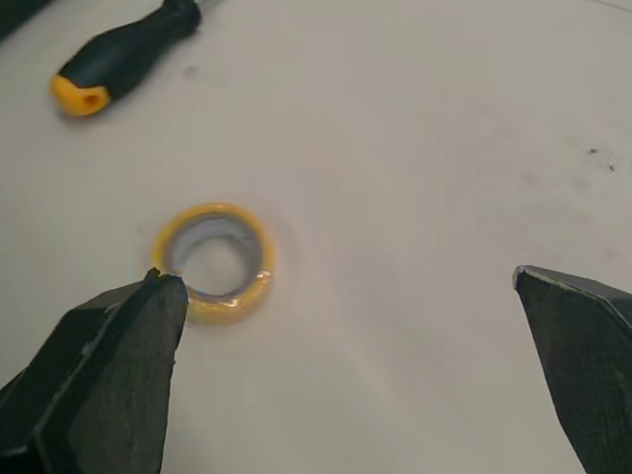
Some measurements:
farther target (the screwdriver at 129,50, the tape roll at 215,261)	The screwdriver.
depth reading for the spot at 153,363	8.1 cm.
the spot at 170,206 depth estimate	18.0 cm.
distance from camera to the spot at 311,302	16.6 cm.
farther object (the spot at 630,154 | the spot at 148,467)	The spot at 630,154.
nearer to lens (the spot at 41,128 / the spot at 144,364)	The spot at 144,364.
